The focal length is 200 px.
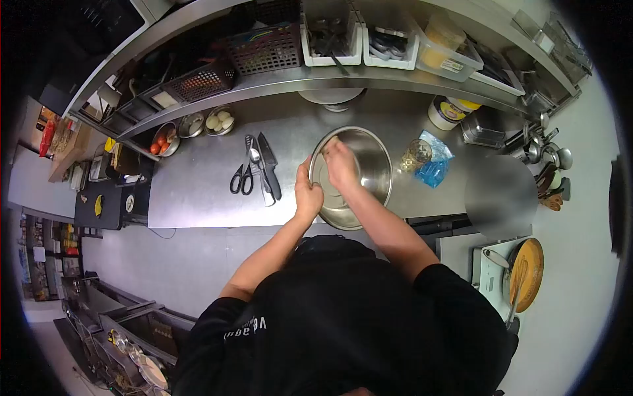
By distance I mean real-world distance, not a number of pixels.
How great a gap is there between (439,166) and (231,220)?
763mm

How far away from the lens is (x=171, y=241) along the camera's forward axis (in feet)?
4.903

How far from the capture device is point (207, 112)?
0.690 m

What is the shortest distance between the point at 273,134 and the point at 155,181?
0.616 metres

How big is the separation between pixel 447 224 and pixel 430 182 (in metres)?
0.162

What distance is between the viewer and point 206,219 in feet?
2.240

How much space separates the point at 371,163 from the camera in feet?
2.402

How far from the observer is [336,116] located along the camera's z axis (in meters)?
0.705

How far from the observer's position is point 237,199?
0.677 meters

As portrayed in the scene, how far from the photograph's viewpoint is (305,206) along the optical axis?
0.423 meters

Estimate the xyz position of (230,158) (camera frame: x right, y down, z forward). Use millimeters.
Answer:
(-320, -183, 698)

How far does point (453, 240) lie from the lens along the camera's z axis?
1.911 ft

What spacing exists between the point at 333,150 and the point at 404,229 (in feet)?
0.802

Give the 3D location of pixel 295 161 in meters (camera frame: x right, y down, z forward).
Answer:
(-0.069, -0.156, 0.682)

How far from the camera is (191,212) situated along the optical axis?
0.685 metres

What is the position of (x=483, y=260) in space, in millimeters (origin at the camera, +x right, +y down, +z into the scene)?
(566, 179, 492)

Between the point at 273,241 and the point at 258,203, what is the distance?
301 mm
